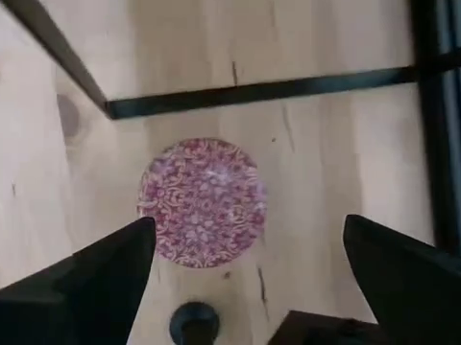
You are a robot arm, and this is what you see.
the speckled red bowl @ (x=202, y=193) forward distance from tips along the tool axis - 1.3 inches
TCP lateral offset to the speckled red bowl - 0.7 inches to the left
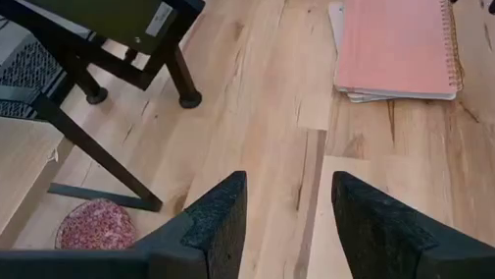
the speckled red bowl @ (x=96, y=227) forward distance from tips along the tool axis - 5.3 inches
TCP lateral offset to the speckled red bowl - 6.2 inches to the left
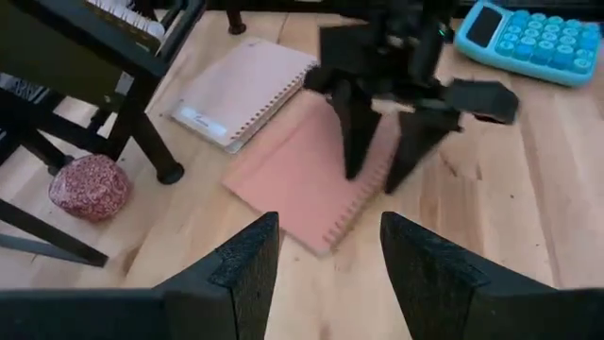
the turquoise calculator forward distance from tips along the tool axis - 11.3 inches
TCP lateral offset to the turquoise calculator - 10.6 inches to the right
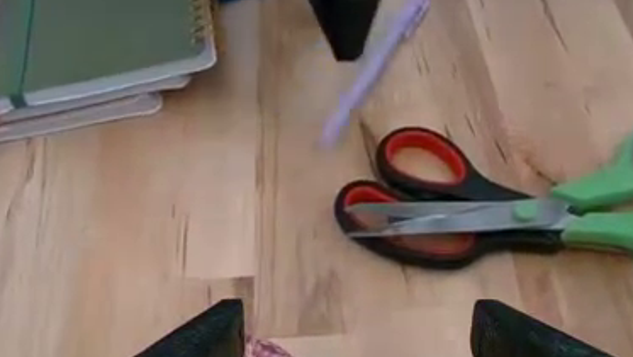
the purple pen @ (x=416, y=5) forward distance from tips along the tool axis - 11.1 inches
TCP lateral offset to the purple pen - 2.2 inches to the right
